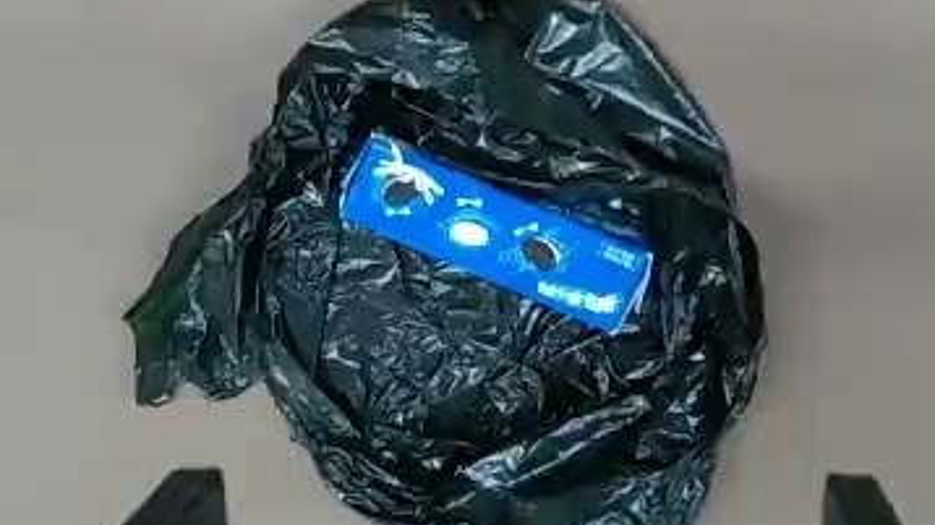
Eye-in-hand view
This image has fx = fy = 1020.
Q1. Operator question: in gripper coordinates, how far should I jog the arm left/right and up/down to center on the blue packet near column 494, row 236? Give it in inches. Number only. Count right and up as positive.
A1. (-2.0, -1.8)

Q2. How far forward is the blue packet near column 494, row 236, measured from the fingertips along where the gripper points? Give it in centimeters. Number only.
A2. 41.9

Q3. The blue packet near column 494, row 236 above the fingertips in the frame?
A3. yes

